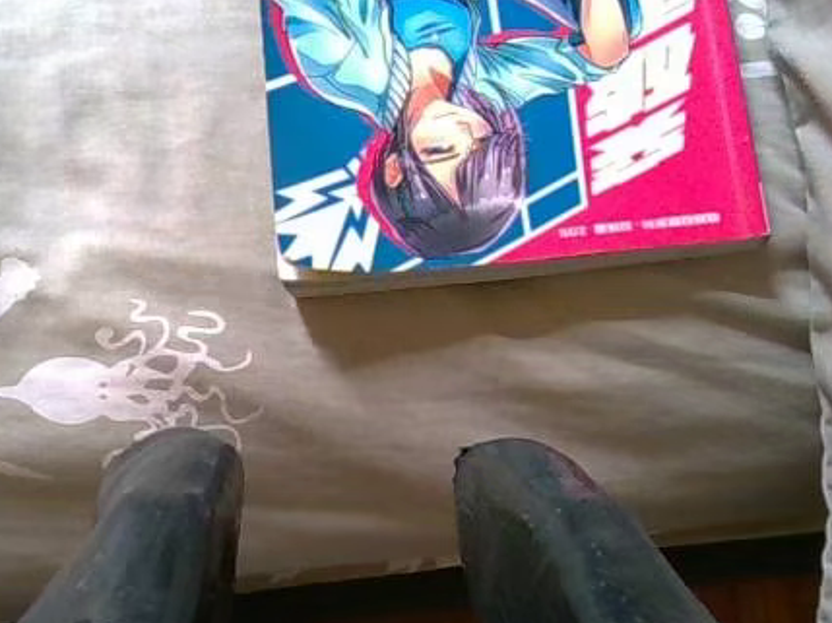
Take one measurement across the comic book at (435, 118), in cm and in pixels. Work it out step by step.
True span ≈ 14.5 cm
Edges: (267, 130), (740, 98)
Span in pixels = √((740 - 267)² + (130 - 98)²) = 474 px
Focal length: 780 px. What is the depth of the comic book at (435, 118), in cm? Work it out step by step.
Depth = focal length · true span / span in pixels = 780 · 14.5 / 474 = 23.9 cm
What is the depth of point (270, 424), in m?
0.261
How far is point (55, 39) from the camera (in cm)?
26.3
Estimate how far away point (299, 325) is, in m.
0.254
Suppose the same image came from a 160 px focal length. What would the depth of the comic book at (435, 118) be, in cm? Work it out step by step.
Depth = focal length · true span / span in pixels = 160 · 14.5 / 474 = 4.9 cm
